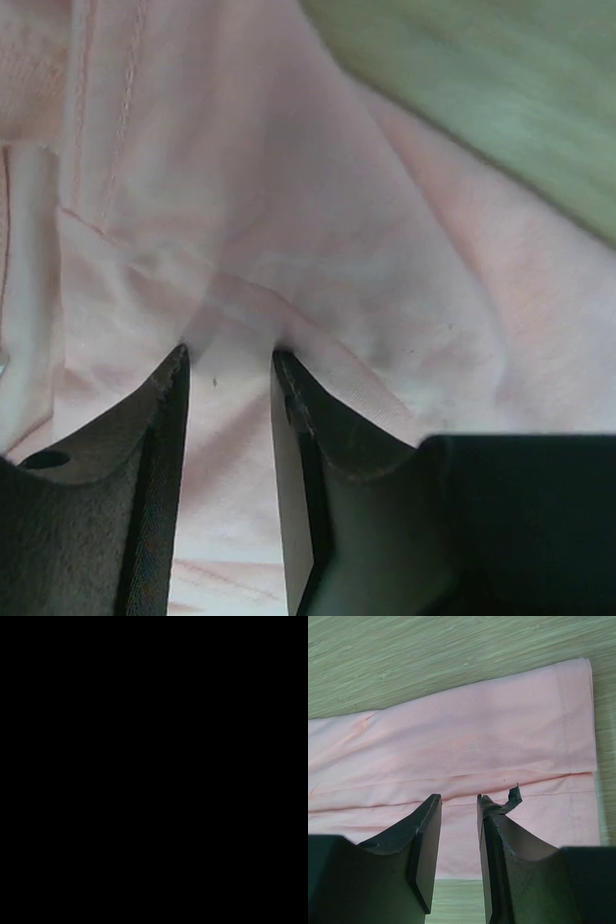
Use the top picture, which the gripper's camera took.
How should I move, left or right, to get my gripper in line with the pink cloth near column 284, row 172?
Right.
